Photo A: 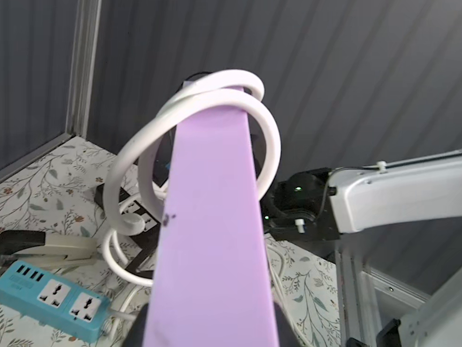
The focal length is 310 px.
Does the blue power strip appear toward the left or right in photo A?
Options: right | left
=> left
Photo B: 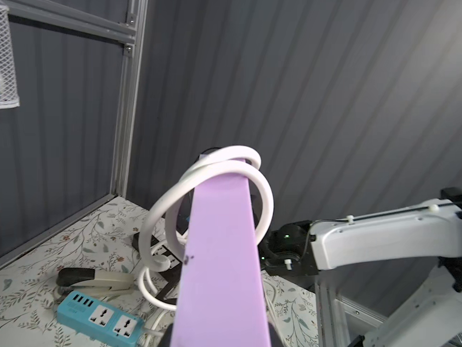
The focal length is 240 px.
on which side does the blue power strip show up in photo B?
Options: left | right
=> left
